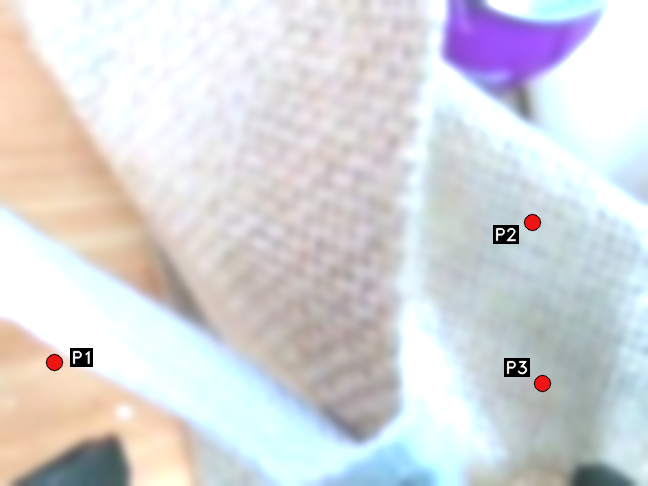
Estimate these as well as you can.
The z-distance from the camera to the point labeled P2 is 127 mm.
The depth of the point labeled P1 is 232 mm.
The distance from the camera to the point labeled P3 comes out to 132 mm.
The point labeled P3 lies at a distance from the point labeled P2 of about 25 mm.
